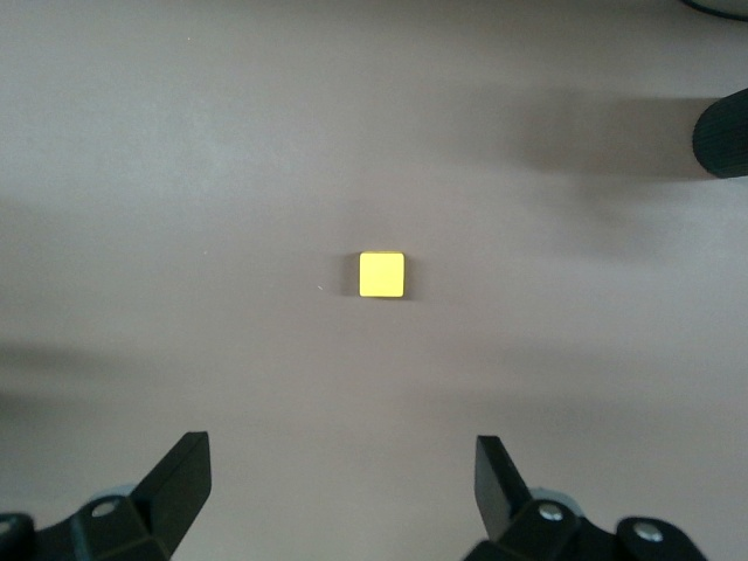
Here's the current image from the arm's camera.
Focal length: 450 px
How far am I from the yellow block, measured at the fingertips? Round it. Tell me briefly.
Distance from the fingertips to the yellow block: 14 inches.
